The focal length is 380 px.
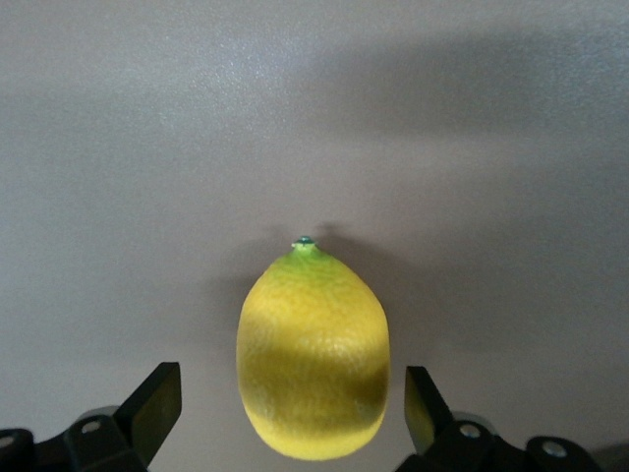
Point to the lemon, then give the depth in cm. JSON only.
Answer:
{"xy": [313, 348], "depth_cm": 12.7}

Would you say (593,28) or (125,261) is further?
(125,261)

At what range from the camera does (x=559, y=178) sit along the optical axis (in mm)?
150

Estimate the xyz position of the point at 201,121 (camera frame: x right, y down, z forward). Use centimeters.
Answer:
(-4.9, -5.0, 16.0)

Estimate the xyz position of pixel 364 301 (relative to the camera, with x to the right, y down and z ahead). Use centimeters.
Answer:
(1.7, 2.2, 13.9)

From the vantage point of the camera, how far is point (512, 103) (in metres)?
0.14

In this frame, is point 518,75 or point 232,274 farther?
point 232,274

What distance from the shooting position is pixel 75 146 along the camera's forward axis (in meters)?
0.17

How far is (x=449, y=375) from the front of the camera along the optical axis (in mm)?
189

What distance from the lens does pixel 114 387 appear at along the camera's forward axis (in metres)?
0.22

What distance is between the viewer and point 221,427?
22.2 cm

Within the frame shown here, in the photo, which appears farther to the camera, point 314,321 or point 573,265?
point 573,265

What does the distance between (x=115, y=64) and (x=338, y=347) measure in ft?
0.47

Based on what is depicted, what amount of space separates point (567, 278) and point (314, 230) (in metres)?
0.11

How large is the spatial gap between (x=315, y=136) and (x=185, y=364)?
14.3cm

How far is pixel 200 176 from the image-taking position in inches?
6.65

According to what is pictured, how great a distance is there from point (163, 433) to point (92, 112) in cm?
13.5

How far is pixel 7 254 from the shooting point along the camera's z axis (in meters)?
0.20
